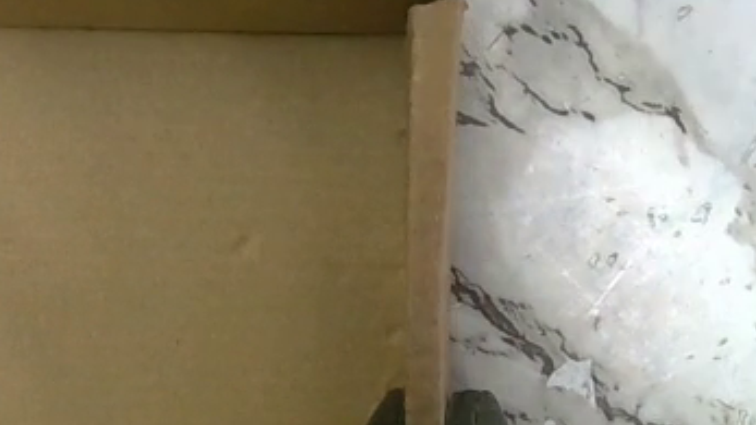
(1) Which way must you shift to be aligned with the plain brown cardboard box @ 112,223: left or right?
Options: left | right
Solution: left
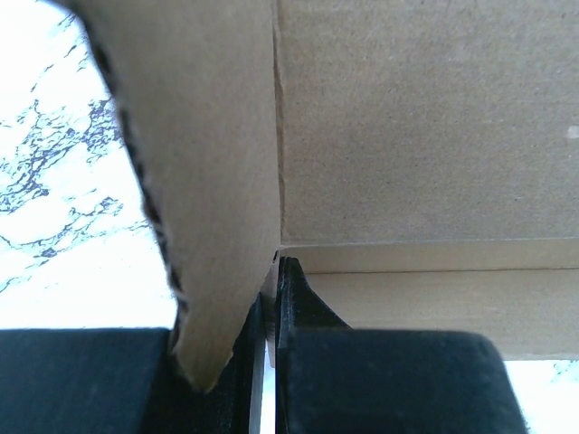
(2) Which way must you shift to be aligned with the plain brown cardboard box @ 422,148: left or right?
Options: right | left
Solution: right
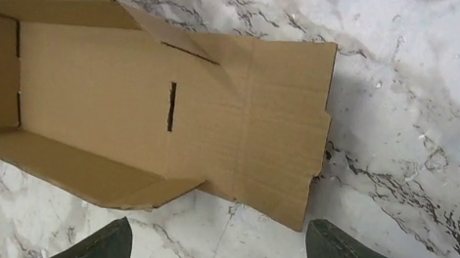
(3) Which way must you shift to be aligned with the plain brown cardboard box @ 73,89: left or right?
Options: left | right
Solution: left
